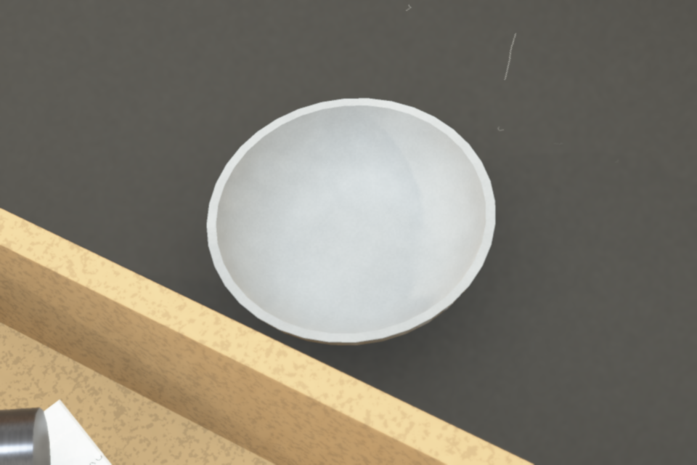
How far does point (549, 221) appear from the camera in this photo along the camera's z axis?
0.451 meters

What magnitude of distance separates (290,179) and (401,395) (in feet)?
0.291

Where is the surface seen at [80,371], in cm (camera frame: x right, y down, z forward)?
(-8.9, 4.6, 43.2)

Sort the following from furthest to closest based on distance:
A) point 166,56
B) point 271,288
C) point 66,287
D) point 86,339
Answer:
point 166,56 > point 271,288 > point 86,339 > point 66,287

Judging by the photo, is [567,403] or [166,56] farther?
[166,56]

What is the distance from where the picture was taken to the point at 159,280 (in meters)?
0.452

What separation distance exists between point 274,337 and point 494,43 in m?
0.146

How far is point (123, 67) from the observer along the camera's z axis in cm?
50.4

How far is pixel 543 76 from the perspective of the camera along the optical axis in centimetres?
48.5

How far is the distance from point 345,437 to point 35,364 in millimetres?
133

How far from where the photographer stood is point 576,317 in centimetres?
43.0

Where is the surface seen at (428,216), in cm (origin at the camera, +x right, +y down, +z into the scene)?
(2.7, -0.5, 45.0)

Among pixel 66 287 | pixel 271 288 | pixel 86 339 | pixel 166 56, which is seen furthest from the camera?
pixel 166 56

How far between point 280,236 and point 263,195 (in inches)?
0.62

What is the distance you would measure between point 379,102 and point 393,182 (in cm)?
2.8

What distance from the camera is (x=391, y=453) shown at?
0.343 m

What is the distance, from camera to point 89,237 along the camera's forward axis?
18.26 inches

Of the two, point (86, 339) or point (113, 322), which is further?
point (86, 339)

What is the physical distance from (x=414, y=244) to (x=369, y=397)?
11.5cm

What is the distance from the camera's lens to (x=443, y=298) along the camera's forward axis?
408mm

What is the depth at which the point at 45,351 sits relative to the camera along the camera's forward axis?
1.435ft

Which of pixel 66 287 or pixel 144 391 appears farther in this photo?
pixel 144 391

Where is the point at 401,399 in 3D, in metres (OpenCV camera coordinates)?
(0.017, 0.054, 0.420)
